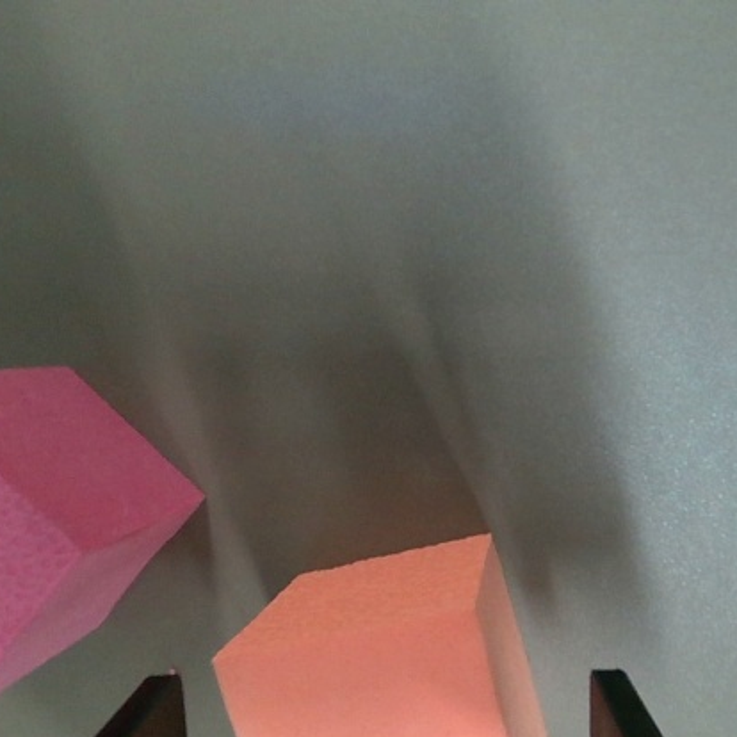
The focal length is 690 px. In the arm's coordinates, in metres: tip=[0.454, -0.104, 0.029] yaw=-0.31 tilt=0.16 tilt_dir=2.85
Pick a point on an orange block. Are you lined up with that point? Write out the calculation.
Orange block: pixel (385, 712)
Going straight down, the gripper lands at: (389, 680)
Offset right in the image ≈ 0.006 m
Offset up in the image ≈ 0.010 m (measured parallel to the ground, though from here the point appears below the landing spot)
Image right, in the arm's axes = (cos(yaw), sin(yaw)) = (cos(-0.31), sin(-0.31)) = (0.952, -0.305)
Image up, in the arm's axes = (-sin(yaw), cos(yaw)) = (0.305, 0.952)
Move = offset right * image right + offset up * image up = 0.006 * (0.952, -0.305) + 0.010 * (0.305, 0.952) = (0.009, 0.008) m
Goal = tip + move = (0.454, -0.104) + (0.009, 0.008) = (0.463, -0.096) m
Distance to move = sqrt(0.009^2 + 0.008^2) = 0.012 m
Lined up (within 0.02 m)? 0.012 < 0.02, so yes
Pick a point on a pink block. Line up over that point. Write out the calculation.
Pink block: pixel (16, 506)
Going straight down, the gripper lands at: (389, 680)
Offset right in the image ≈ -0.078 m
Offset up in the image ≈ 0.046 m
Image right, in the arm's axes = (cos(yaw), sin(yaw)) = (cos(-0.31), sin(-0.31)) = (0.952, -0.305)
Image up, in the arm's axes = (-sin(yaw), cos(yaw)) = (0.305, 0.952)
Move = offset right * image right + offset up * image up = -0.078 * (0.952, -0.305) + 0.046 * (0.305, 0.952) = (-0.060, 0.068) m
Goal = tip + move = (0.454, -0.104) + (-0.060, 0.068) = (0.394, -0.036) m
Distance to move = sqrt((-0.060)^2 + 0.068^2) = 0.091 m
Lined up already (within 0.02 m)? 0.091 >= 0.02, so no
